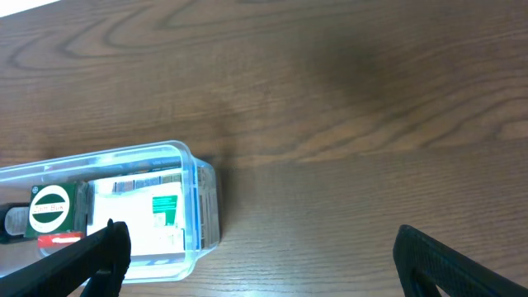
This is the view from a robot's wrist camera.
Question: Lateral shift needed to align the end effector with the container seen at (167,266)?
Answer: Left: 0.099 m.

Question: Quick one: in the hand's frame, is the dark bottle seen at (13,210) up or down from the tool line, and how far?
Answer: Down: 0.147 m.

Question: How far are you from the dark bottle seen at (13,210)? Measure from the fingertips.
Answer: 0.410 m.

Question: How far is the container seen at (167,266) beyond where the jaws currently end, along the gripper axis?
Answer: 0.130 m.

